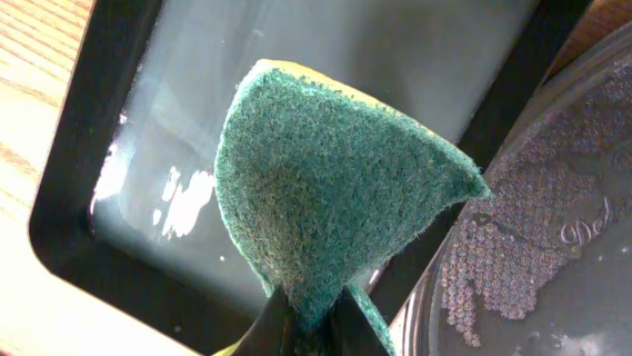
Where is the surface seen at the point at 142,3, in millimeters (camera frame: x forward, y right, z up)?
(192, -94, 94)

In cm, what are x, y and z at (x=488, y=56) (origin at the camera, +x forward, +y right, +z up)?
(17.9, 8.6, 6.1)

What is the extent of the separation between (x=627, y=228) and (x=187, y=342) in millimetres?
241

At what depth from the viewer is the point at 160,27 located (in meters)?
0.20

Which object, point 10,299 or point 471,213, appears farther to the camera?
point 10,299

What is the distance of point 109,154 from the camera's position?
0.704 ft

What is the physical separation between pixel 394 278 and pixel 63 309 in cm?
22.3

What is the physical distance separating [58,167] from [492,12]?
241mm

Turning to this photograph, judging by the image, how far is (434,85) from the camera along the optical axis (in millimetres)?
185

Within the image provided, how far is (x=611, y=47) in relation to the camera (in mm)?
170

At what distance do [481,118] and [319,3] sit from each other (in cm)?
10.2

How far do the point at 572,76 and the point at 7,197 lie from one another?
337 mm

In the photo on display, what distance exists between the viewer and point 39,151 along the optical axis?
22.2 centimetres

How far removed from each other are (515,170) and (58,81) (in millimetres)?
263

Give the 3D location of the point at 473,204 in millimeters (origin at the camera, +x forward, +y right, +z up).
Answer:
(190, 83, -14)

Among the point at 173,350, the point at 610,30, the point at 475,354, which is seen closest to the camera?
the point at 610,30

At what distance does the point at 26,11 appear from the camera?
0.673ft

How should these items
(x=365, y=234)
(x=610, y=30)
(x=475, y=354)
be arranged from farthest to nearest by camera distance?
(x=475, y=354)
(x=610, y=30)
(x=365, y=234)

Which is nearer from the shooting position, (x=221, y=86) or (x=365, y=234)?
(x=365, y=234)

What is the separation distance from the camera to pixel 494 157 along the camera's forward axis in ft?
0.60

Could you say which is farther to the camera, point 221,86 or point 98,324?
point 98,324

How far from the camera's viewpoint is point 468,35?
178 mm

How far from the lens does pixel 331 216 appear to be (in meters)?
0.08
